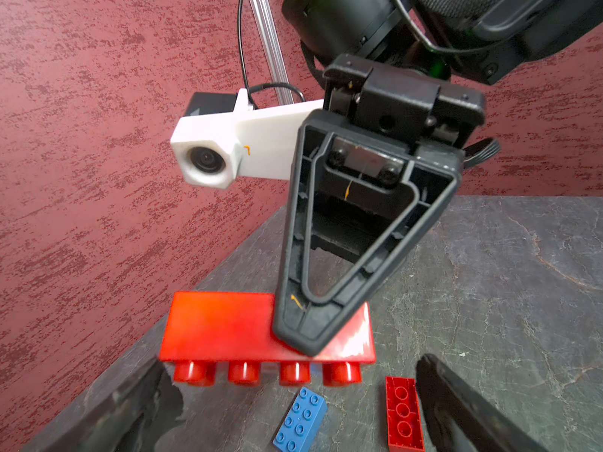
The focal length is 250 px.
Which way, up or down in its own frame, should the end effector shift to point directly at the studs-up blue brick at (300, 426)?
down

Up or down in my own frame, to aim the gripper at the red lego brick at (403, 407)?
down

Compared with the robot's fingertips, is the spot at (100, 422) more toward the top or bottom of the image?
bottom

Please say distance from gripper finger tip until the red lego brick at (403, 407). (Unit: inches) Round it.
around 10 in

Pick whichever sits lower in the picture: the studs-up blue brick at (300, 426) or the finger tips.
the studs-up blue brick at (300, 426)

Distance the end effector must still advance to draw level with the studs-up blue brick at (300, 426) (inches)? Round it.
around 4 in

